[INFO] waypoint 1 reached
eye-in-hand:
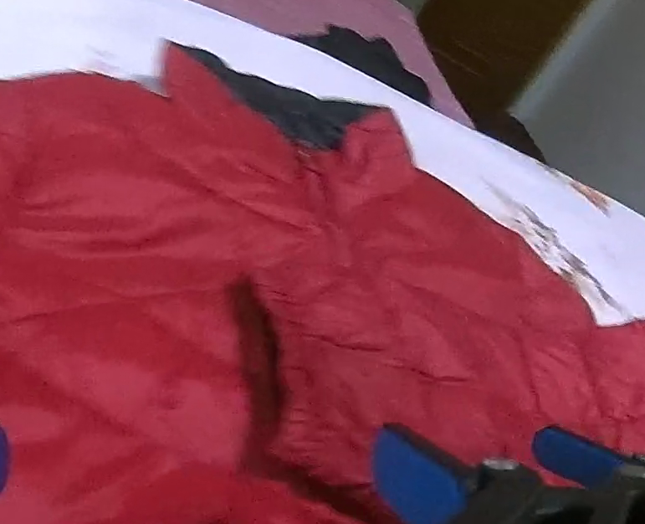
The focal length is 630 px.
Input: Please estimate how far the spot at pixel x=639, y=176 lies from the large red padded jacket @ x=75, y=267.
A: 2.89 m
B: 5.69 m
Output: A
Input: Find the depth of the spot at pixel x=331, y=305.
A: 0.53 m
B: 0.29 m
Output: B
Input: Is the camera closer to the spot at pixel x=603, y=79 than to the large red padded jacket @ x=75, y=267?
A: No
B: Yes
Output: A
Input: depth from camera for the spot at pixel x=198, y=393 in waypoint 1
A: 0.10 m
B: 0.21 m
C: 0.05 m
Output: B
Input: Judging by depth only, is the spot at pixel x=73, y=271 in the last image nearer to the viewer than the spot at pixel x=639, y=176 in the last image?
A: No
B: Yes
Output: B
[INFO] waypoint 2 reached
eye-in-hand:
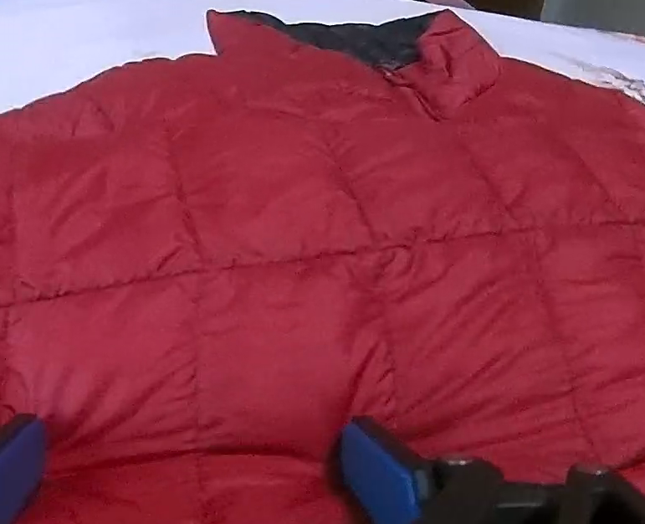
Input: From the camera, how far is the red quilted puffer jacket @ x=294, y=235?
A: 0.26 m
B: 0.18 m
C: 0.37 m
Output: B
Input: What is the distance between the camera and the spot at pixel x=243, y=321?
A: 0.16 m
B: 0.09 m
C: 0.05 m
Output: A
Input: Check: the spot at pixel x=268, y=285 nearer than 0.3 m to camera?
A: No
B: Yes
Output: B
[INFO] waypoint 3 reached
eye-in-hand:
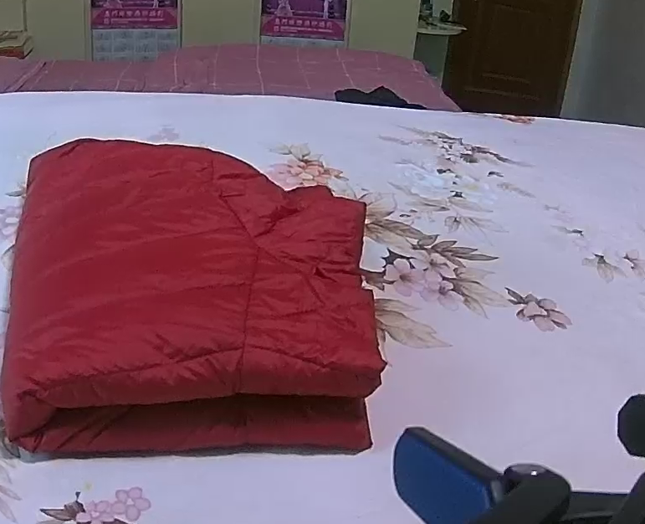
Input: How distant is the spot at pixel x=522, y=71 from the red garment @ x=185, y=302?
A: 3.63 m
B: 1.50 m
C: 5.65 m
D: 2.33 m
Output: A
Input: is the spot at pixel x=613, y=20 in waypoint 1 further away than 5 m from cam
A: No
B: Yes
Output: A
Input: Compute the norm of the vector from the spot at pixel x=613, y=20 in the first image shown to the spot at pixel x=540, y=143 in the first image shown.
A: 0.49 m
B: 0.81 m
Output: B
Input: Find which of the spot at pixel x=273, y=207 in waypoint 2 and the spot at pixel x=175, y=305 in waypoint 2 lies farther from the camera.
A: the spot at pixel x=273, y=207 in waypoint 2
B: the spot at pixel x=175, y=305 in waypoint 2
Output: A
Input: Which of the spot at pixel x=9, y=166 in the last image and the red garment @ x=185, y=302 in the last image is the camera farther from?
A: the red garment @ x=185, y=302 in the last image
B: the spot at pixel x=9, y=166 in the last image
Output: B
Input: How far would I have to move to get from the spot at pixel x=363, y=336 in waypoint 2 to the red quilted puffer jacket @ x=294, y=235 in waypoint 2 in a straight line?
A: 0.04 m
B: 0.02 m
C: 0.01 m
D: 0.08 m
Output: A
